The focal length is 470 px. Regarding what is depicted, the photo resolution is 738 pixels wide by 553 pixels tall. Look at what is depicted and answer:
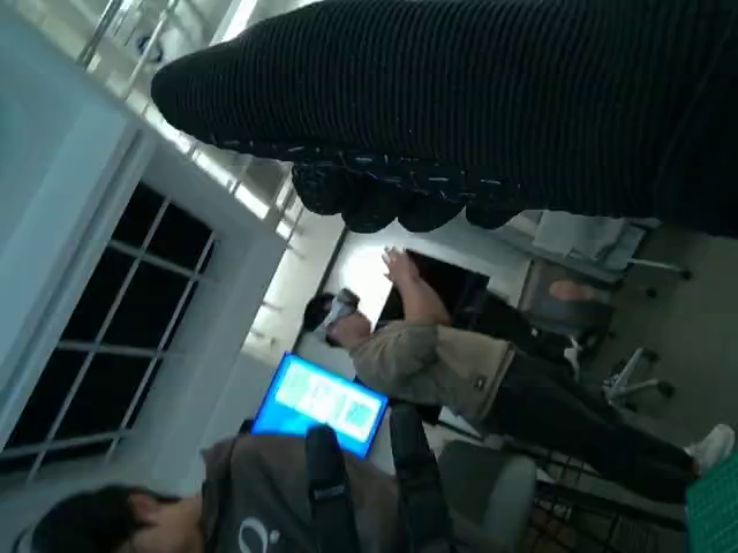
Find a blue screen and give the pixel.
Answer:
(329, 403)

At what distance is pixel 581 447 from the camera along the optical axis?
1222 mm

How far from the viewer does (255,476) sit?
0.72 metres

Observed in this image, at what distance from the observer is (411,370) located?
130.6 cm
